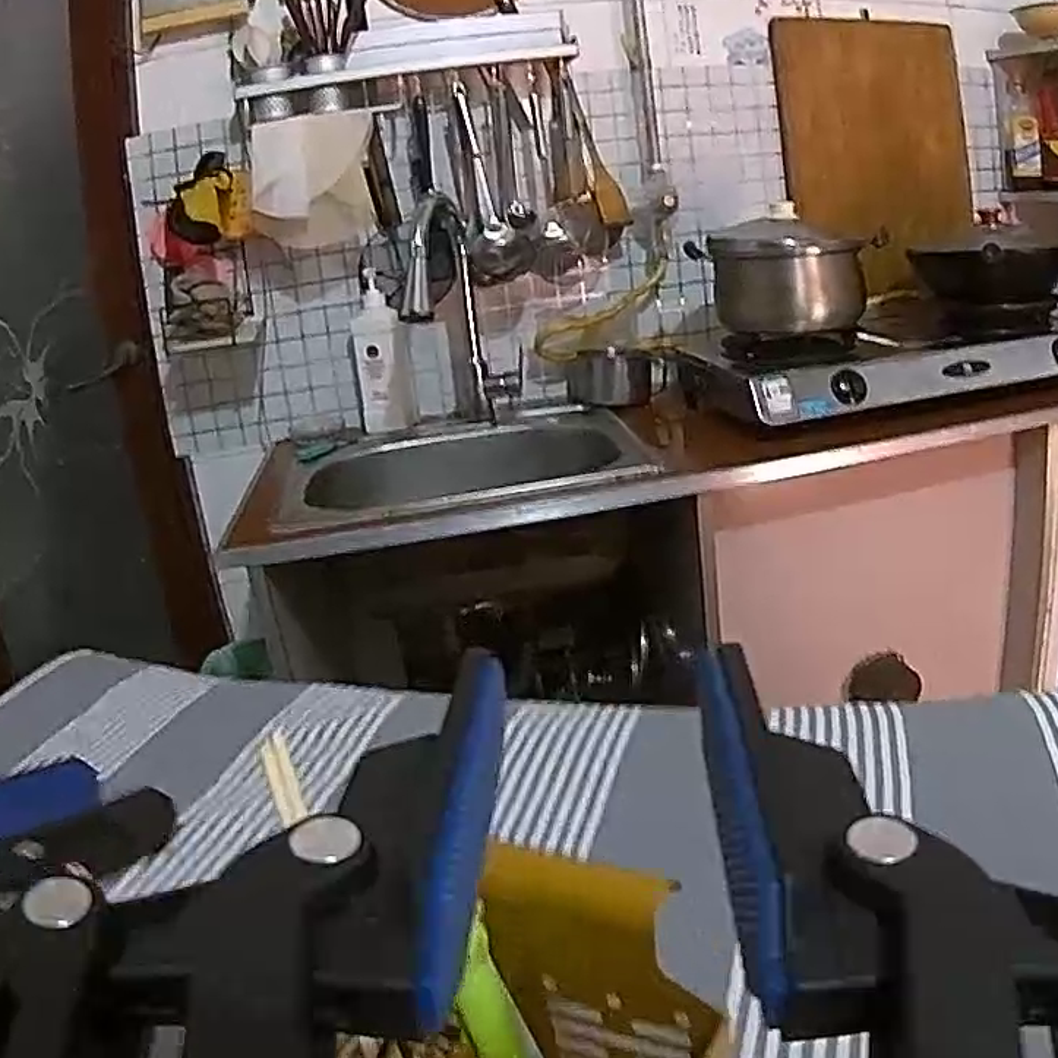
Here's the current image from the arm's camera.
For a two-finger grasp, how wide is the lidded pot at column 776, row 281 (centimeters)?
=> That'd be about 25.8 cm.
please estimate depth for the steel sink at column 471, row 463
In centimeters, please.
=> It's 132.1 cm away.
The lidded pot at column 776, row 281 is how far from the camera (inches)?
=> Looks like 52.0 in.
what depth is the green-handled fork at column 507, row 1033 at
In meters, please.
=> Estimated at 0.225 m.
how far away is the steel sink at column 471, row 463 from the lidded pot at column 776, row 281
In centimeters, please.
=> approx 52.6 cm
